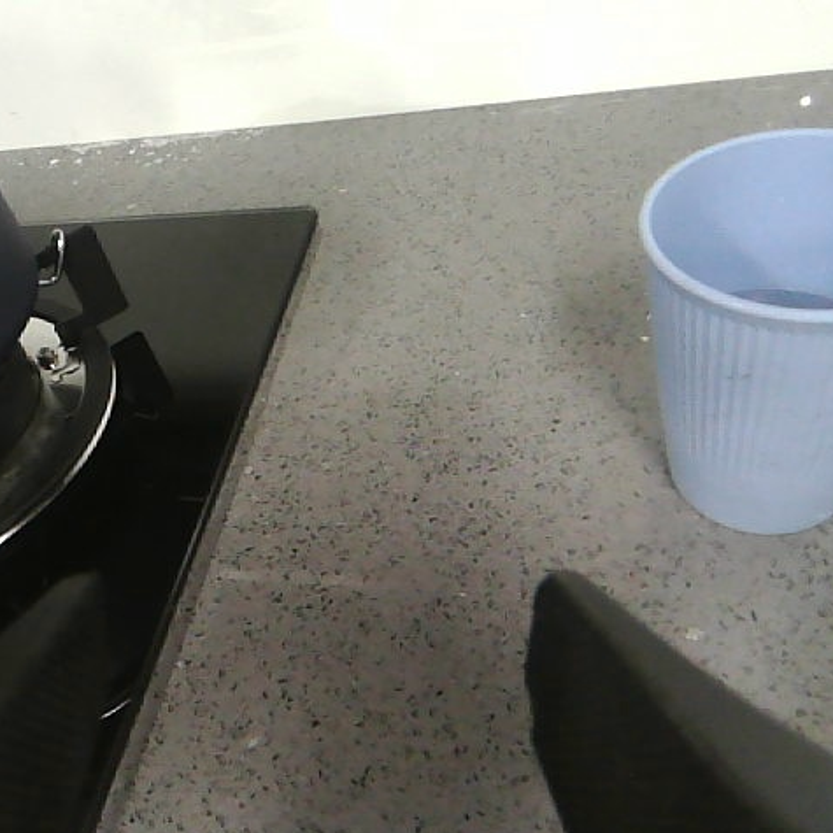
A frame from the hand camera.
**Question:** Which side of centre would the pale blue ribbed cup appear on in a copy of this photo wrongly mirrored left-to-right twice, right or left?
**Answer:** right

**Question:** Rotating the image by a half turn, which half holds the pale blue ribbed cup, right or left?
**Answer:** left

